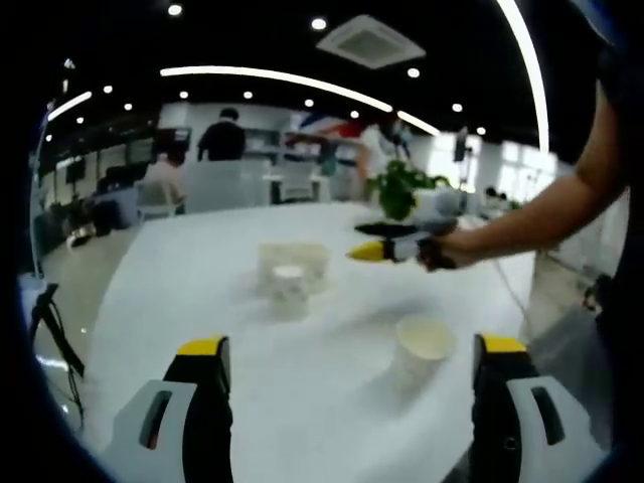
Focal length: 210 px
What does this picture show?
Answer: A wide-angle view of an indoor workspace, where an arm reaches in from the right with a yellow-tipped device over a white table, and a gripper's two jaws show at the bottom.
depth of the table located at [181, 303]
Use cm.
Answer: 31.7 centimeters
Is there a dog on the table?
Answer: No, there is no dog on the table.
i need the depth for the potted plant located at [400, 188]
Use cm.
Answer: 76.6 centimeters
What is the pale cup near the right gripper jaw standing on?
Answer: It is standing on the white table.
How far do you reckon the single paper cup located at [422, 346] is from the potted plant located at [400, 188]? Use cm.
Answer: 66.2 centimeters
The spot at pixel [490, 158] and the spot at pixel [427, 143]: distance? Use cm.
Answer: 198.0 centimeters
